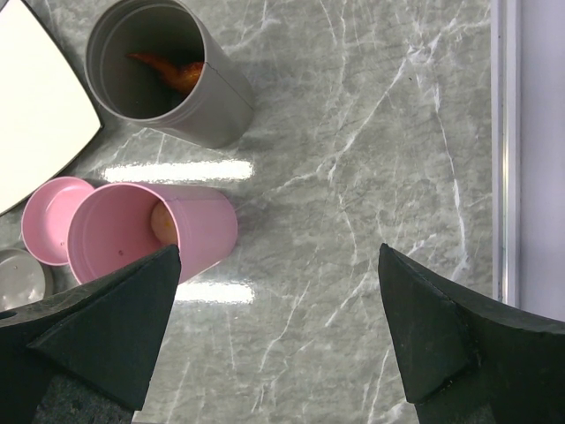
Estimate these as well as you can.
What depth would a depth sensor at the camera report for the point at (39, 389) in centimeters? Answer in a sentence.
Answer:
The distance from the camera to the point at (39, 389) is 7 cm.
Identify the one closer to the camera: the point at (409, 268) or the pale ball located at (163, 224). Answer in a sentence.
Answer:
Of the pale ball located at (163, 224) and the point at (409, 268), the one nearer the lens is the point at (409, 268).
What depth would a depth sensor at the camera report for the point at (360, 180) in centimeters? Tell me briefly.
Answer:
The depth of the point at (360, 180) is 41 cm.
How far back from the lens is the point at (252, 41) in centimeters? Answer in a sentence.
Answer:
The z-distance from the camera to the point at (252, 41) is 42 cm.
Let me know the depth of the point at (372, 153). Use centimeters. Tell me briefly.
Answer:
The point at (372, 153) sits 40 cm from the camera.
